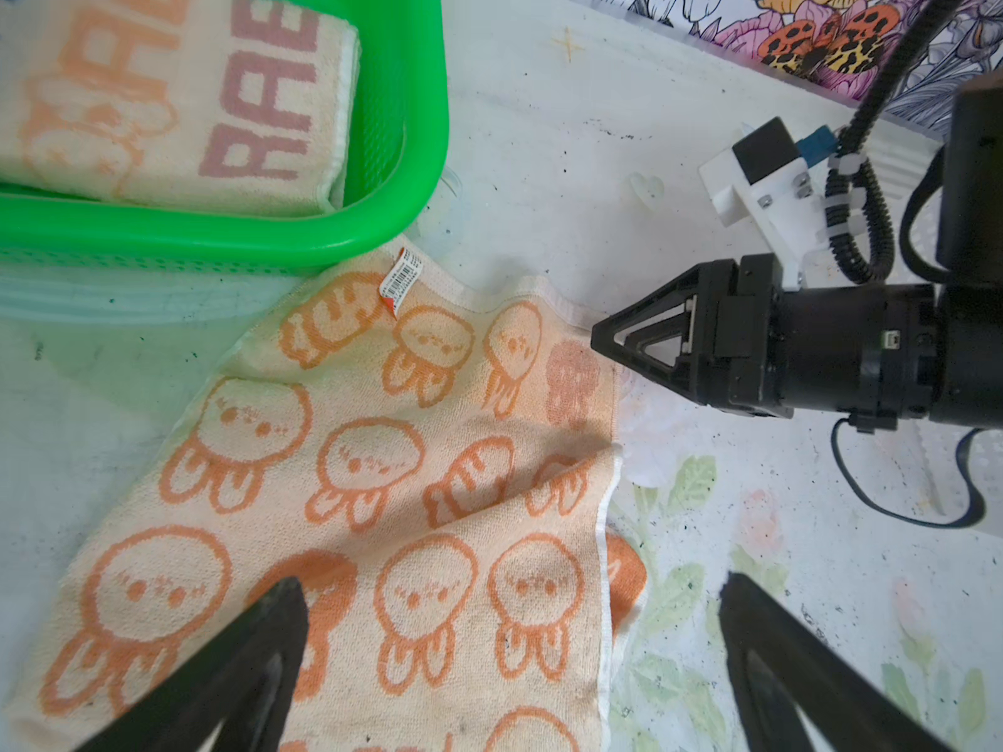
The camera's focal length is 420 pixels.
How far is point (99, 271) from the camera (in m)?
0.21
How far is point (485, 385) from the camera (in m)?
0.24
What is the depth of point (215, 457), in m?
0.19
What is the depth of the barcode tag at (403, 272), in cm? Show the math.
Actual size ≈ 3.3 cm
Edge pixels: (385, 304), (415, 253)
Size in the image = √((415 − 385)² + (304 − 253)²) = 59 px
Distance = focal length × actual size / size in the image = 420 × 3.3 / 59 = 23.5 cm
